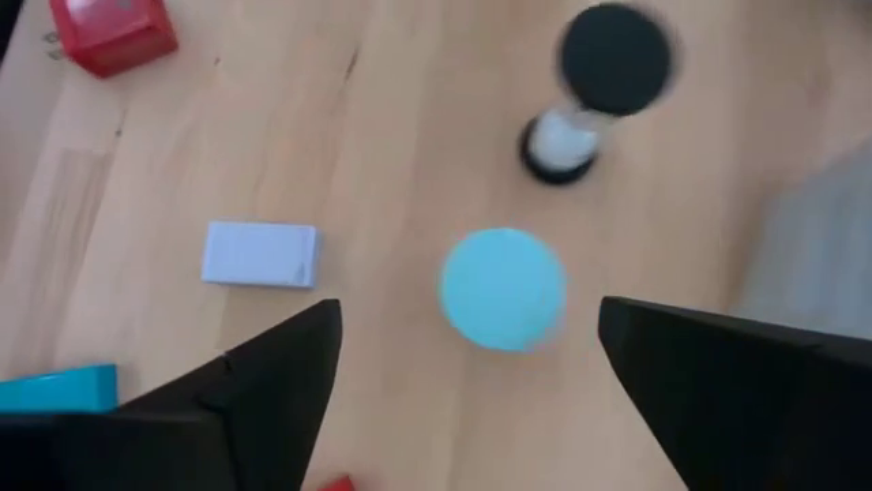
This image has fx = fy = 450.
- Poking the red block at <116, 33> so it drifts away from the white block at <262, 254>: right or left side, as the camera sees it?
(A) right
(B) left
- (A)
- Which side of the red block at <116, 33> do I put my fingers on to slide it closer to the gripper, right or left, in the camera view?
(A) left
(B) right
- (A)
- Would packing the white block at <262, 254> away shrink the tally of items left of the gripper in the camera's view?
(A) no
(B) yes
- (B)
